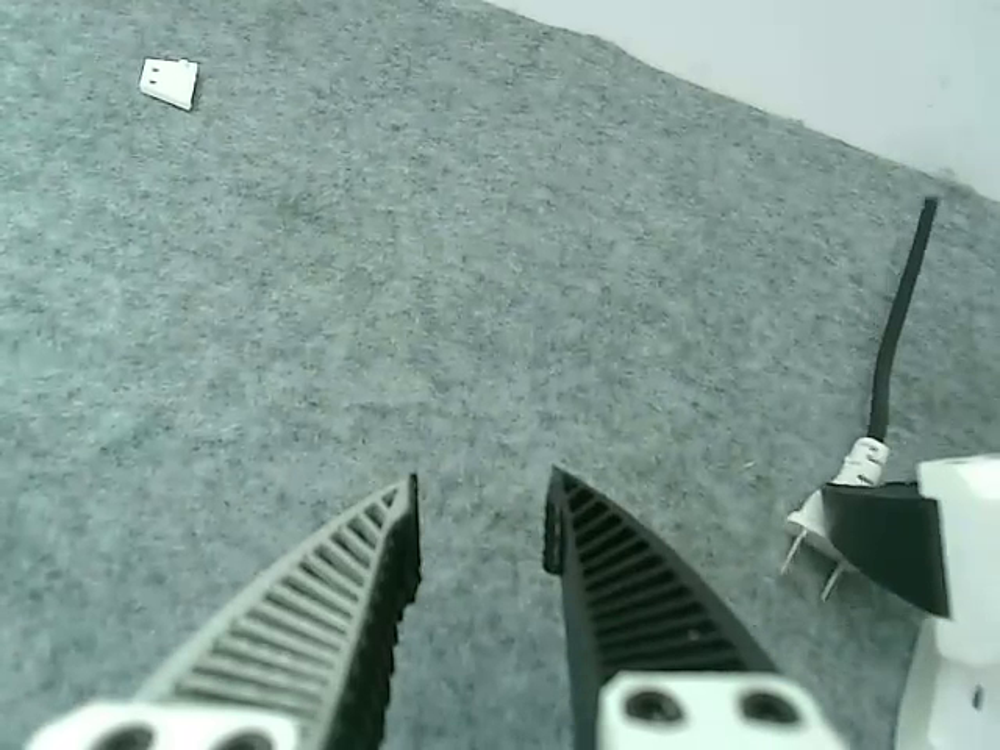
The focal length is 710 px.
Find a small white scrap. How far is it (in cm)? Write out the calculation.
Pixel: (171, 83)
Endpoints: (139, 77), (196, 87)
Span in pixels = sqrt((196 - 139)**2 + (87 - 77)**2) = 58 px
True span ~ 1.7 cm
Depth = focal length * true span / span in pixels = 710 * 1.7 / 58 = 20.8 cm
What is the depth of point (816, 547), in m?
0.204
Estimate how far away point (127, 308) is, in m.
0.191
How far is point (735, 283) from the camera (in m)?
0.233
